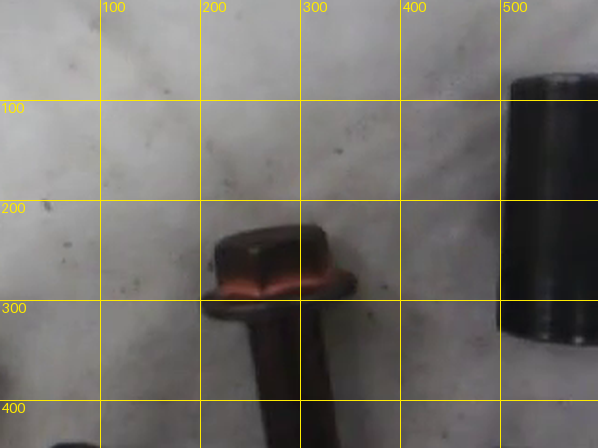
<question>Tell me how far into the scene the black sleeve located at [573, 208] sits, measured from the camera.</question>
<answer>11.5 centimetres</answer>
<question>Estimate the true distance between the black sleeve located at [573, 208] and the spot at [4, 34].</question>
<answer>7.8 centimetres</answer>
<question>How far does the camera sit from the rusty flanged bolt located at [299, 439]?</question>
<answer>11.8 centimetres</answer>
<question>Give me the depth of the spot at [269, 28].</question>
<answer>12.6 centimetres</answer>
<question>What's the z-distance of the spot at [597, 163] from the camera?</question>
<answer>11.5 centimetres</answer>
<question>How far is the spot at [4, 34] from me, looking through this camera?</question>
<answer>12.4 centimetres</answer>
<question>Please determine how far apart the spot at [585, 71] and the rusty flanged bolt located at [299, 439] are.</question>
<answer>6.4 centimetres</answer>
